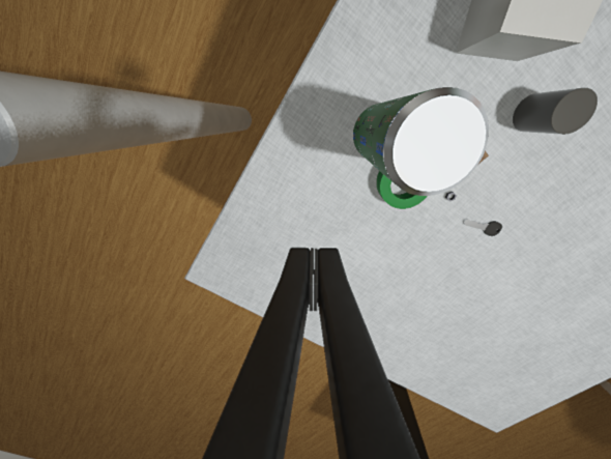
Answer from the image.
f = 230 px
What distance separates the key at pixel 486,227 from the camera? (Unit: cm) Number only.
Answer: 27.0
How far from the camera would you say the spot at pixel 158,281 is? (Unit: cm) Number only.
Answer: 143.4
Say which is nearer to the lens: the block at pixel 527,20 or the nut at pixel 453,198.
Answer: block
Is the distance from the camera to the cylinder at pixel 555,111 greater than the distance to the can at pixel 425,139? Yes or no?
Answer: Yes
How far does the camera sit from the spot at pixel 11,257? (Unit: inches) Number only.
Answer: 55.6
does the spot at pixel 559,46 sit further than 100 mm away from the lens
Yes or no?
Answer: Yes
